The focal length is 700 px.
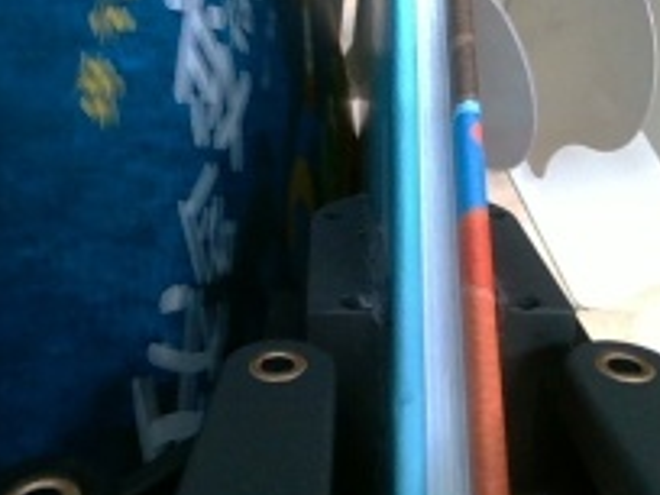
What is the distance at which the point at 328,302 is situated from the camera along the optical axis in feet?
0.271

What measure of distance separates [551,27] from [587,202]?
107mm

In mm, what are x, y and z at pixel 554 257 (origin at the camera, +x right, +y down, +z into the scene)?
(116, 5, 360)

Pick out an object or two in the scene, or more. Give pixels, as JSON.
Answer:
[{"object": "blue book", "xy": [33, 208]}]

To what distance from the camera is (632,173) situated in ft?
1.247

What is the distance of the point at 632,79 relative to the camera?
0.266 meters

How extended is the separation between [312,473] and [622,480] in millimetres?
26

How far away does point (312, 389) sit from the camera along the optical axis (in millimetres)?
70

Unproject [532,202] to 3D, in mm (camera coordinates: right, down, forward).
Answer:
(108, -24, 371)

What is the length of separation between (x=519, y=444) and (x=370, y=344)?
20 millimetres

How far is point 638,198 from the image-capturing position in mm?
374

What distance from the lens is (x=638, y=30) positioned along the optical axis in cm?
25.2

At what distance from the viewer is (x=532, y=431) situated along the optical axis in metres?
0.078

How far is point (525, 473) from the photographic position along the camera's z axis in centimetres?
7.7
